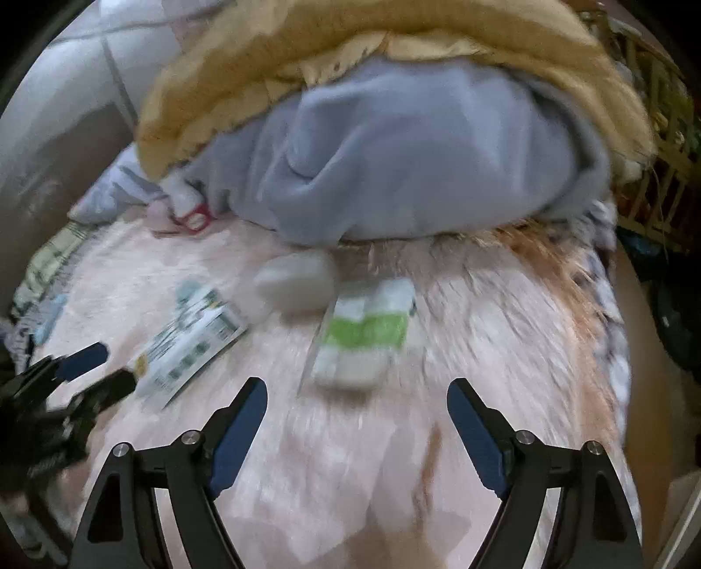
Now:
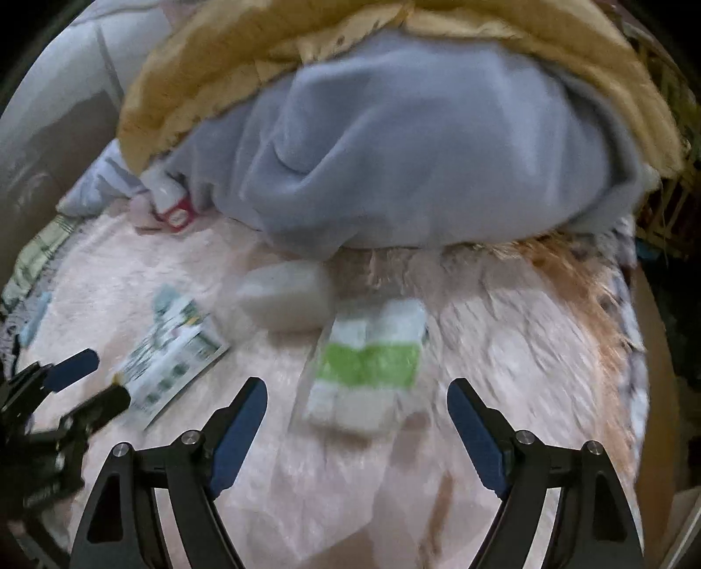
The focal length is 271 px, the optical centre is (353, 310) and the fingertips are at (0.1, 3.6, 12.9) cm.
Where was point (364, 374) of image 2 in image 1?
[362, 340]
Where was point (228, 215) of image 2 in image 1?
[244, 218]
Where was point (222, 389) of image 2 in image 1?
[238, 367]
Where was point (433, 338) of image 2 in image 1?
[421, 311]
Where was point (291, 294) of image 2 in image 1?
[301, 278]
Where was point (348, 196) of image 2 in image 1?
[345, 196]
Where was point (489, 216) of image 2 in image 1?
[463, 207]
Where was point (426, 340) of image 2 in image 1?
[414, 312]
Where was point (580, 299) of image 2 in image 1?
[554, 276]
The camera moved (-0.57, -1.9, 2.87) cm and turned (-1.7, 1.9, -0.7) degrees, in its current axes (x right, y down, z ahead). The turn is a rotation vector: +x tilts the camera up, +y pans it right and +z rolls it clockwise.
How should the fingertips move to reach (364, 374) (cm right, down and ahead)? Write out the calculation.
Same point in image 1: (362, 340)
Lens distortion: small
Without the rotation = (362, 340) rotated by (1.7, -1.9, 0.7) degrees = (353, 332)
Disparity in y = 332 - 374 = -42 px
Pixels from centre = 332 - 310 = 22 px
Depth = (focal length * move down - pixels from centre * move ahead) / disparity = (271 * (-1.9) - 22 * 2.87) / (-42) = (-514.9 - 63.14) / (-42) = -578.04 / (-42) = 13.8 cm
Right of the camera = (x - centre x) * depth / focal length = (364 - 353) * 13.8 / 271 = 0.6 cm
Down from the camera = (y - centre y) * depth / focal length = (374 - 310) * 13.8 / 271 = 3.3 cm
Offset = (right, down, depth) - fingertips = (0.6, 3.3, 13.8) - (0.1, 3.6, 12.9) = (0.5, -0.3, 0.9) cm
Between the fingers? maybe
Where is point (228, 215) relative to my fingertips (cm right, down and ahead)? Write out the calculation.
Same point in image 1: (244, 218)
Lens distortion: too large to triangulate
Depth by eye: about 25.3 cm
Right of the camera: about -13.2 cm
Down from the camera: about -10.1 cm
Offset = (right, down, depth) - fingertips = (-13.2, -10.1, 25.3) - (0.1, 3.6, 12.9) = (-13.3, -13.7, 12.4) cm
Between the fingers? no
